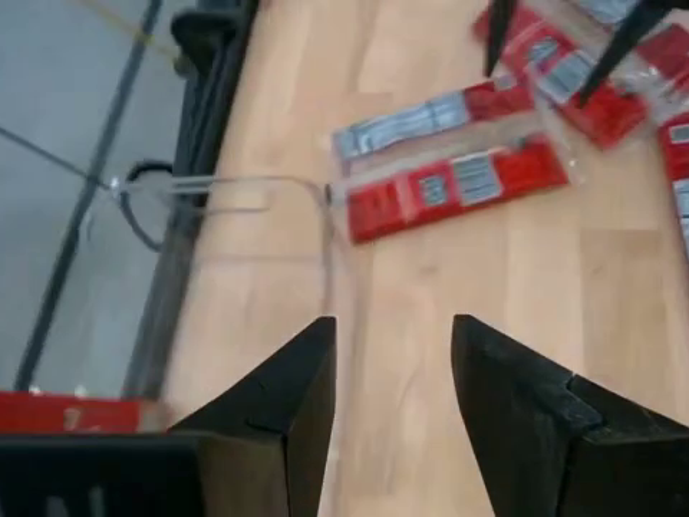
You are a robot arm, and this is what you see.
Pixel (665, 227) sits 0.29 m from the camera.
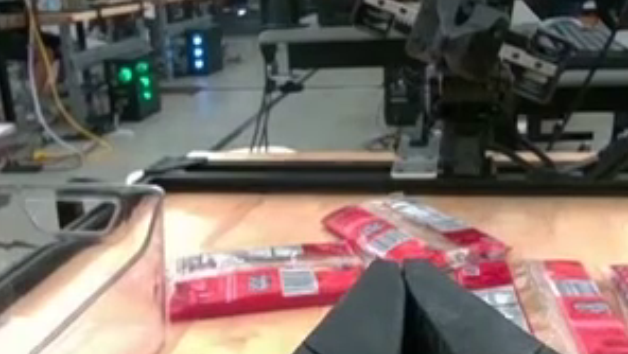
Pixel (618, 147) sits 0.71 m from the camera.
